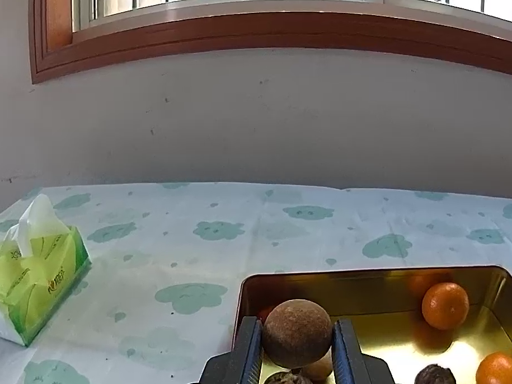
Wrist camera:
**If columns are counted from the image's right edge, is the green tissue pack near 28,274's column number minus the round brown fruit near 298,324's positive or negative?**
positive

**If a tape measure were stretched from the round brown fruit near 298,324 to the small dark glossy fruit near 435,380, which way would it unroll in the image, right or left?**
right

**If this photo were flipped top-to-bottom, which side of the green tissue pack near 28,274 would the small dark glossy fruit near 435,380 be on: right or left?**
right

